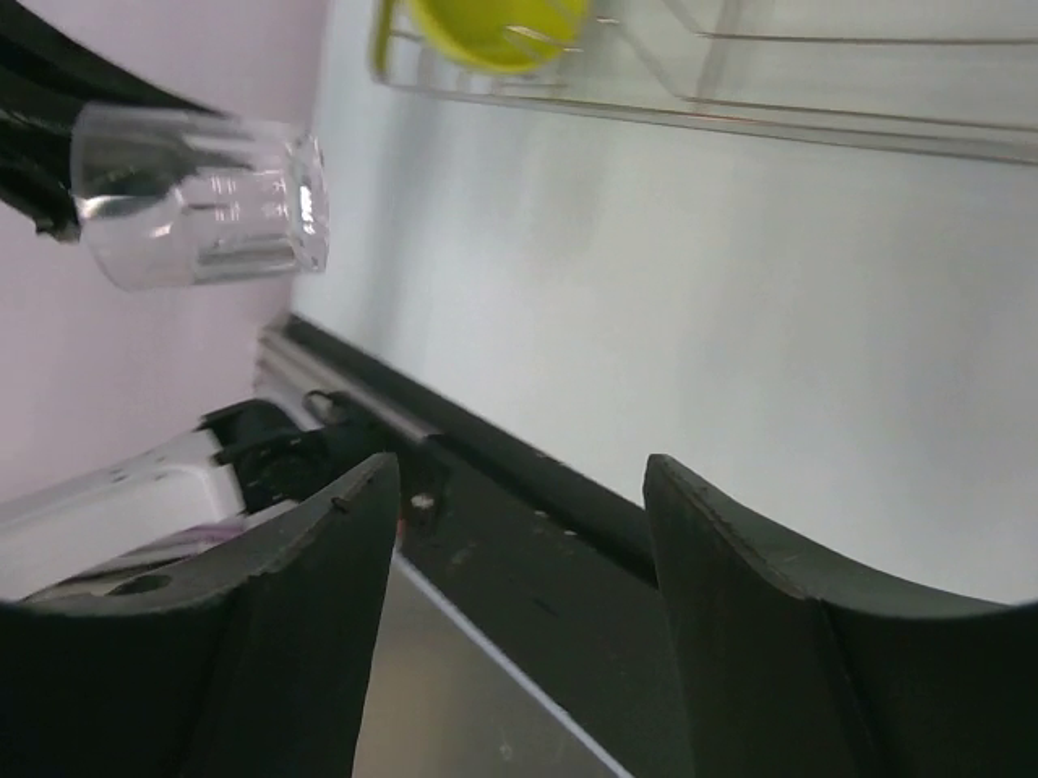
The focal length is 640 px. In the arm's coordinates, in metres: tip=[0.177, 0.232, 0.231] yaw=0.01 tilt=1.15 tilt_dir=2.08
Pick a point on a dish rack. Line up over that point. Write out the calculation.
Dish rack: pixel (925, 76)
Where the gripper would land: (861, 438)
Offset right in the image ≈ 0.034 m
Offset up in the image ≈ 0.157 m
Image right, in the arm's axes = (cos(yaw), sin(yaw)) = (cos(0.01), sin(0.01)) = (1.000, 0.010)
Image up, in the arm's axes = (-sin(yaw), cos(yaw)) = (-0.010, 1.000)
Move = offset right × image right + offset up × image up = 0.034 × (1.000, 0.010) + 0.157 × (-0.010, 1.000) = (0.032, 0.157) m
Target = tip + move = (0.177, 0.232) + (0.032, 0.157) = (0.209, 0.389) m
Length of the move = √(0.032² + 0.157²) = 0.160 m
Lined up before moving (within 0.02 m)? 0.160 ≥ 0.02, so no
